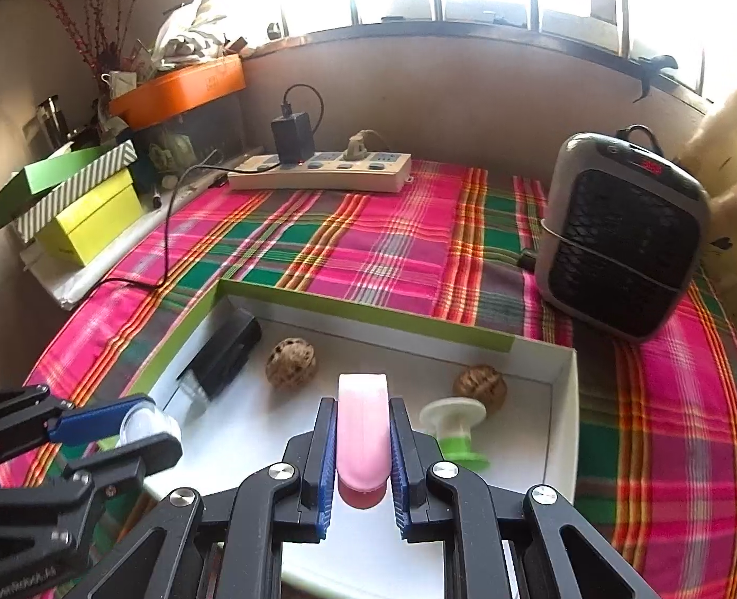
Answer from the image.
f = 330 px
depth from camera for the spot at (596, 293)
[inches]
7.1
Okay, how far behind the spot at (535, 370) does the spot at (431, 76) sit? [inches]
8.9
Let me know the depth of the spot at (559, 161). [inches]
6.7
